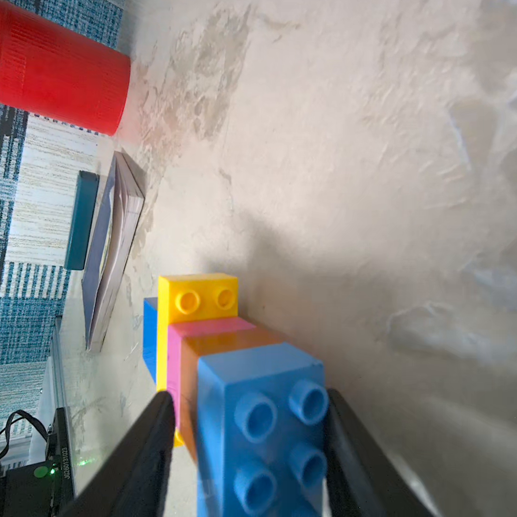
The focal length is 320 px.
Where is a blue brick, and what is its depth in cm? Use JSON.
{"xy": [262, 394], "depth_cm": 7.6}
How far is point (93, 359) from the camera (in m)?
0.384
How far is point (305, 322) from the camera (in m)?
0.129
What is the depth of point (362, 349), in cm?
10.7
